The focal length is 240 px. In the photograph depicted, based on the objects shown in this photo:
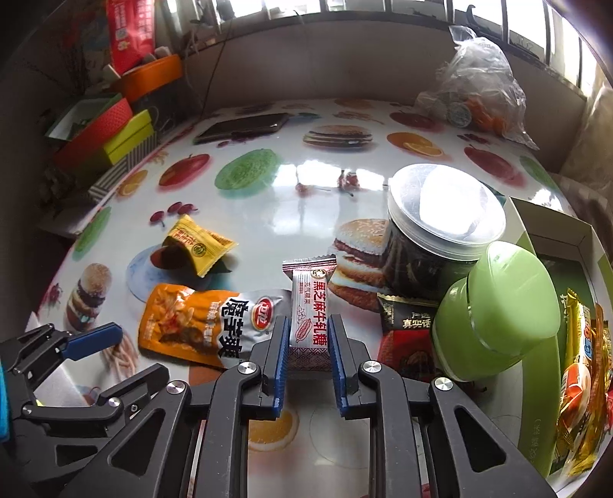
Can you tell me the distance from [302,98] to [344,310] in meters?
0.51

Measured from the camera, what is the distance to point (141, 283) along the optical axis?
0.570 feet

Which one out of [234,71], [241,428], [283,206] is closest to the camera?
[241,428]

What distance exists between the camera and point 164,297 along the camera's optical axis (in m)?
0.15

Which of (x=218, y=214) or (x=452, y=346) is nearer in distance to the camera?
(x=452, y=346)

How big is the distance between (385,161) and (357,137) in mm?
73

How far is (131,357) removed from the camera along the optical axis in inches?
5.22

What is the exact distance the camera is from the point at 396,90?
388 millimetres

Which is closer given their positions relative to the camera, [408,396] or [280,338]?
[408,396]

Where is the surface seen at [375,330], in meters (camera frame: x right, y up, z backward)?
(0.041, -0.040, -0.129)

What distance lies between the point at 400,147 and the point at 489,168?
0.13 metres

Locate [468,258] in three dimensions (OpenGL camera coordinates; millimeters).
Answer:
(75, 1, -90)

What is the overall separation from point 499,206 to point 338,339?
11.5 cm

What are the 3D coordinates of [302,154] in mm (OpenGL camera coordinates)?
(-4, 127, -262)

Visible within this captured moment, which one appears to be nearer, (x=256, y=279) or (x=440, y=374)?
(x=440, y=374)

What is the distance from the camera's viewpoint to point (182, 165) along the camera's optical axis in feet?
1.00

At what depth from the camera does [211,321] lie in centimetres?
13.5

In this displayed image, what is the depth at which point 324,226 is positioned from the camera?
0.18m

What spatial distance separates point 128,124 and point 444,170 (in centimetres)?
55.8

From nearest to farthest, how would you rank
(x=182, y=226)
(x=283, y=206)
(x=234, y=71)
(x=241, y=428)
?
(x=241, y=428) → (x=182, y=226) → (x=283, y=206) → (x=234, y=71)

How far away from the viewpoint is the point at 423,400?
0.06 meters

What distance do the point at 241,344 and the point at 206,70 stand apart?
2.141 ft

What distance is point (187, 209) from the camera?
8.95 inches
